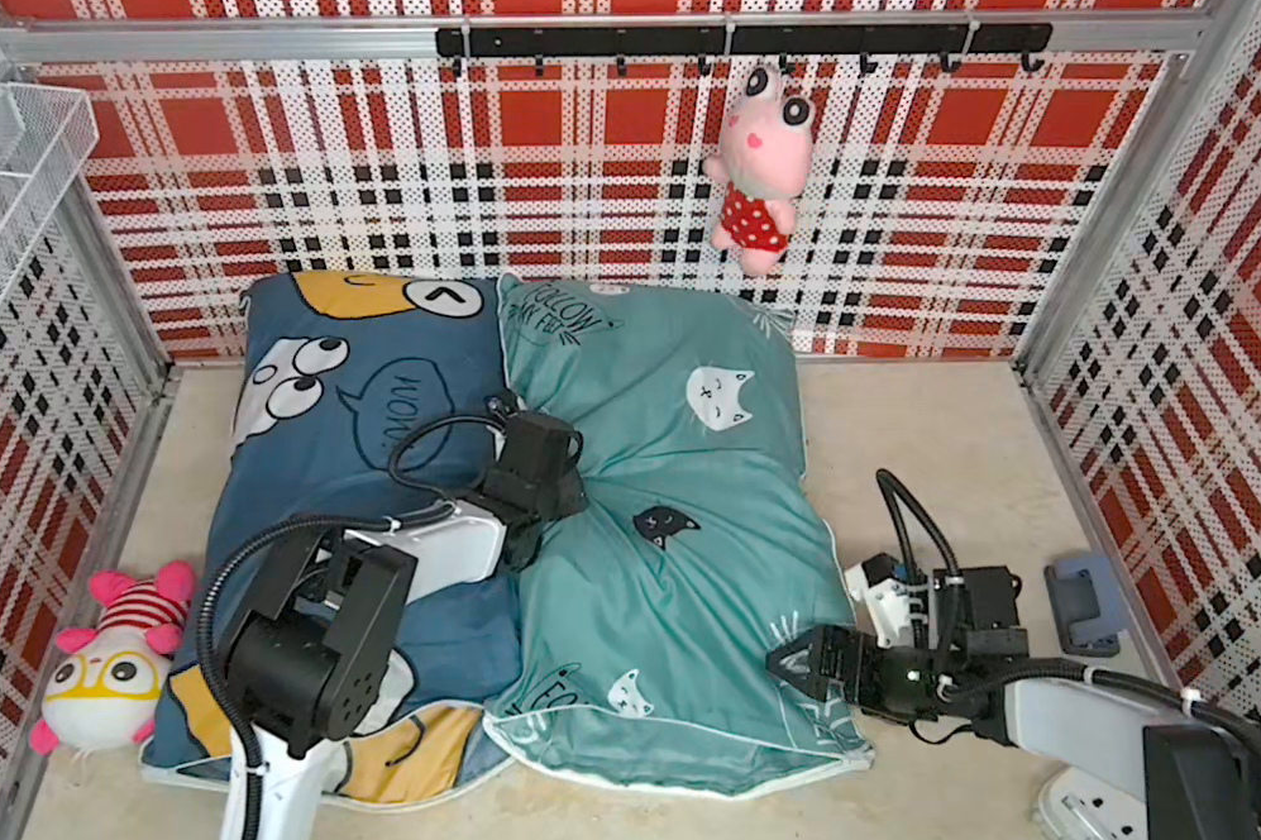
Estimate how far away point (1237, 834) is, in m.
0.46
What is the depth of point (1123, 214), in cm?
104.9
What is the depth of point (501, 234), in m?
1.15
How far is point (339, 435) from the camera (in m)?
0.96
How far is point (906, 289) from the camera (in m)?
1.21
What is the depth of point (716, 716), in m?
0.90
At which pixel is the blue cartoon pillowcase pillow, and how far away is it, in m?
(358, 394), 0.997 m
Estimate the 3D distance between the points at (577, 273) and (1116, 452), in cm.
68.9
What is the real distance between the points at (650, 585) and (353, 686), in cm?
40.1
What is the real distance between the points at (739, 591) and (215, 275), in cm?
75.9
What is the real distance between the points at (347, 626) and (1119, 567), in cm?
94.4
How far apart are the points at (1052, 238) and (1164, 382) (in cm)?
22.4
